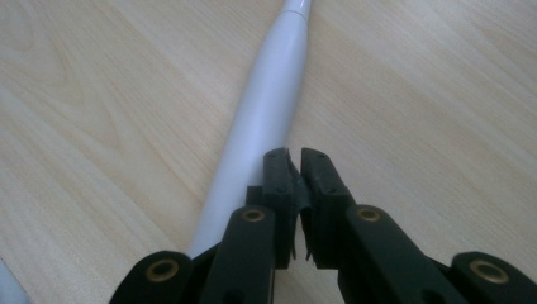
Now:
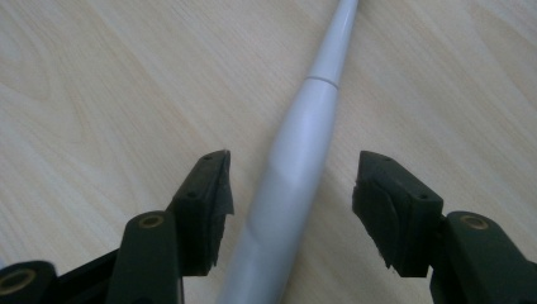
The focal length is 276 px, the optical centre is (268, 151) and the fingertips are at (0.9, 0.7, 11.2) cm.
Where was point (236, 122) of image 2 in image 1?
[216, 62]
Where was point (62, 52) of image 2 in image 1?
[49, 11]
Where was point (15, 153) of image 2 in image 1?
out of view
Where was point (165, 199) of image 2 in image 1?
[149, 132]
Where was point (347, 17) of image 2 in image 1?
out of view
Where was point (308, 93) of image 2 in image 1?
[284, 22]
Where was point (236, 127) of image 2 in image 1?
[217, 66]
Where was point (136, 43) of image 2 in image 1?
[122, 3]
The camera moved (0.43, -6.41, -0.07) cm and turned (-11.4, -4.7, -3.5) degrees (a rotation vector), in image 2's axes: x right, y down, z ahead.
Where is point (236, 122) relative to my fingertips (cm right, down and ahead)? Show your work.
Match in image 1: (216, 62)
Lens distortion: small
With the camera's turn undone = (216, 62) rotated by (11.4, 4.7, 3.5) degrees = (243, -5)
Parallax in y = -5 - 122 = -127 px
Pixels from centre = -5 - 151 = -156 px
Depth = (focal length * move down - pixels from centre * move ahead) / parallax = (276 * (-6.41) - (-156) * (-0.07)) / (-127) = (-1769.16 - 10.92) / (-127) = -1780.08 / (-127) = 14.0 cm
Right of the camera = (x - centre x) * depth / focal length = (236 - 268) * 14.0 / 276 = -1.6 cm
Down from the camera = (y - centre y) * depth / focal length = (122 - 151) * 14.0 / 276 = -1.5 cm
From the fingertips = (right, down, depth) - fingertips = (-1.6, -1.5, 14.0) - (0.9, 0.7, 11.2) = (-2.5, -2.2, 2.8) cm
Between the fingers? no
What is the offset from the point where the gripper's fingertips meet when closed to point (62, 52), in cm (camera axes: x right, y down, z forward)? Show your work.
Match in image 1: (49, 11)
Lens distortion: small
With the camera's turn undone = (49, 11) rotated by (11.4, 4.7, 3.5) degrees = (69, -69)
Parallax in y = -69 - 52 = -121 px
Pixels from centre = -69 - 151 = -220 px
Depth = (focal length * move down - pixels from centre * move ahead) / parallax = (276 * (-6.41) - (-220) * (-0.07)) / (-121) = (-1769.16 - 15.4) / (-121) = -1784.56 / (-121) = 14.7 cm
Right of the camera = (x - centre x) * depth / focal length = (62 - 268) * 14.7 / 276 = -11.0 cm
Down from the camera = (y - centre y) * depth / focal length = (52 - 151) * 14.7 / 276 = -5.3 cm
From the fingertips = (right, down, depth) - fingertips = (-11.0, -5.3, 14.7) - (0.9, 0.7, 11.2) = (-11.9, -6.0, 3.5) cm
Between the fingers? no
